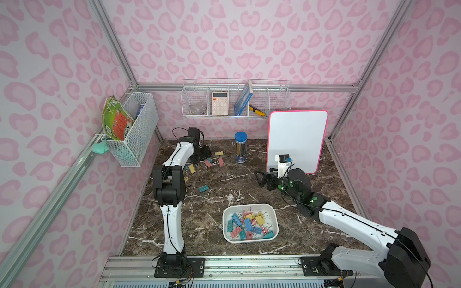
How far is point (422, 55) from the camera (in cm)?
66.7
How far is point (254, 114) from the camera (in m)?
1.00
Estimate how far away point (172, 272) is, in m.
0.69
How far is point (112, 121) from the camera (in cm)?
73.1
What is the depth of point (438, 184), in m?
0.63
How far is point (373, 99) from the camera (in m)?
0.91
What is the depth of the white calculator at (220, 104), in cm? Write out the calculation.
Physical size ≈ 13.1 cm
Opposite edges: (220, 91), (220, 116)
Apparent size = 116 - 91 = 25 px
Focal length ≈ 180 px
Depth = focal length * physical size / apparent size = 180 * 13.1 / 25 = 94.3 cm
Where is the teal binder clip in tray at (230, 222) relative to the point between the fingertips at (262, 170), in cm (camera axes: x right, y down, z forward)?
-14.2, 25.4, 6.8
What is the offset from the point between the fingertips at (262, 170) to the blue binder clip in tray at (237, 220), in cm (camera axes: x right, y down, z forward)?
-11.1, 24.3, 6.6
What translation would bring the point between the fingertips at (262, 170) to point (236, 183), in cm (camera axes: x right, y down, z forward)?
-11.4, 9.3, 22.6
